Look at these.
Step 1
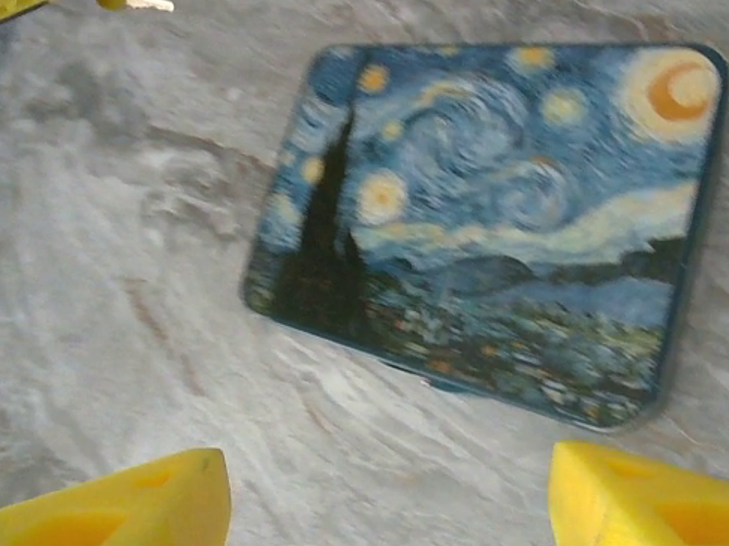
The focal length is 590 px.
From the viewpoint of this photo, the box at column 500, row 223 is 204 millimeters away.
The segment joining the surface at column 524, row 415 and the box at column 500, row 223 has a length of 100 millimeters.
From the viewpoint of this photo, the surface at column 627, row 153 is 186 millimeters away.
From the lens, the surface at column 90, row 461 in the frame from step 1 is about 404 millimeters away.
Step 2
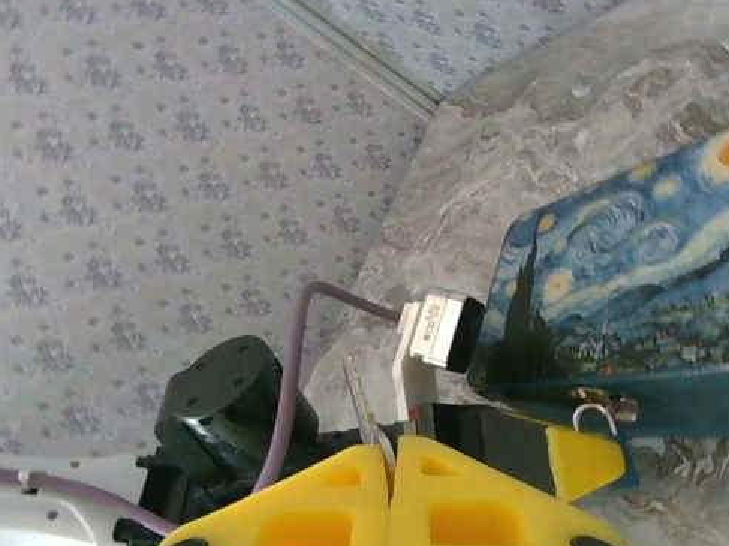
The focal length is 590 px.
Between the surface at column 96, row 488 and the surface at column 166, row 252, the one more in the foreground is the surface at column 96, row 488.
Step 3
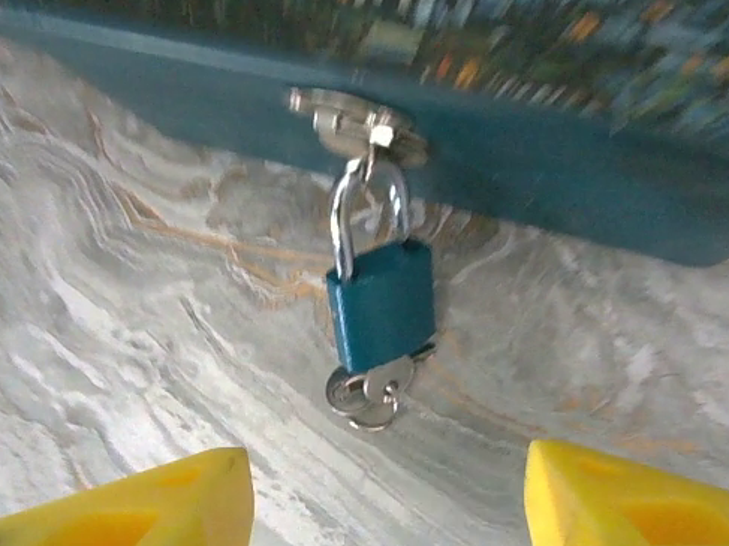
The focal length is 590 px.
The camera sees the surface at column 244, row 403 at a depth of 159 millimeters.
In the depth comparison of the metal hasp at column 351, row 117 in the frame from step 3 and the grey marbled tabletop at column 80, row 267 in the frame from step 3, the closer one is the metal hasp.
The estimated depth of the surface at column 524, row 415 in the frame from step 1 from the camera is 259 millimeters.
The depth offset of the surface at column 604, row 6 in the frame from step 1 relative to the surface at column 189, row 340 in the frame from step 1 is -101 millimeters.
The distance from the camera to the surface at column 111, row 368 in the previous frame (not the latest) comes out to 748 millimeters.
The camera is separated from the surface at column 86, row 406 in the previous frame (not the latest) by 736 millimeters.
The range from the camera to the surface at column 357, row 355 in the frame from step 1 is 312 millimeters.
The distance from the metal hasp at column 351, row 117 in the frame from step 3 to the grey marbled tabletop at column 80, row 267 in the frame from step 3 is 122 millimeters.
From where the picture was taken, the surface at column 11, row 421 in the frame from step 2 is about 703 millimeters away.
